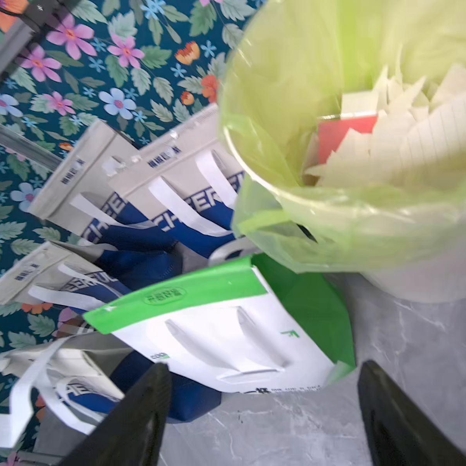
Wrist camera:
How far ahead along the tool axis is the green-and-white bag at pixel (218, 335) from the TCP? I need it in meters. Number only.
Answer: 0.113
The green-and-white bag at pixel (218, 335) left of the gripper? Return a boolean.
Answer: true
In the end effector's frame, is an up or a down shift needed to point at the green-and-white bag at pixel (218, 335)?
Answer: down
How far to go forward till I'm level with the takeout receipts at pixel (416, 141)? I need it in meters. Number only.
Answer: 0.195
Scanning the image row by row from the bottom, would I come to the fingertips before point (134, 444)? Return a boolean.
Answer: false
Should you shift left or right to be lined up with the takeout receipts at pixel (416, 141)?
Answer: right
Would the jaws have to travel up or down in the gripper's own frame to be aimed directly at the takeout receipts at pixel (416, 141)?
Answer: up
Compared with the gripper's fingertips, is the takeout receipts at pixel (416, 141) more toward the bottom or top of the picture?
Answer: top
